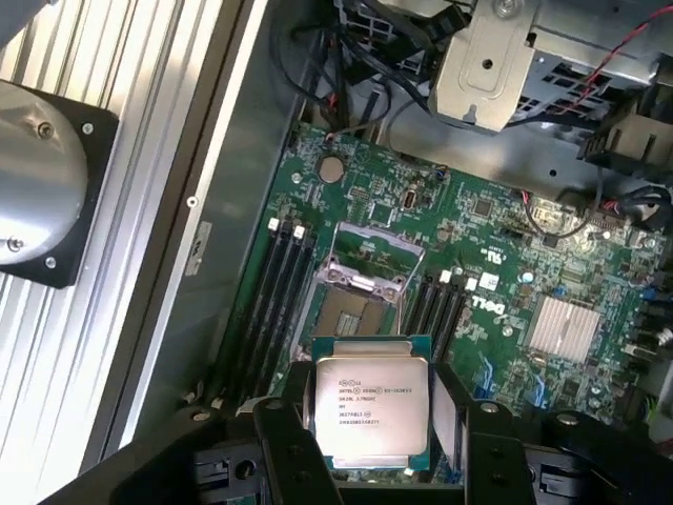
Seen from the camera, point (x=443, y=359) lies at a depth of 32cm.
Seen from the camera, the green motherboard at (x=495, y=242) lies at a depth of 32cm.
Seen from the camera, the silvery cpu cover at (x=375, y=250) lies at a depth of 33cm.
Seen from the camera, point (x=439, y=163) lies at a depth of 33cm.
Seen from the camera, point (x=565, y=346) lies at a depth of 31cm.
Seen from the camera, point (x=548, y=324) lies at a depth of 31cm.
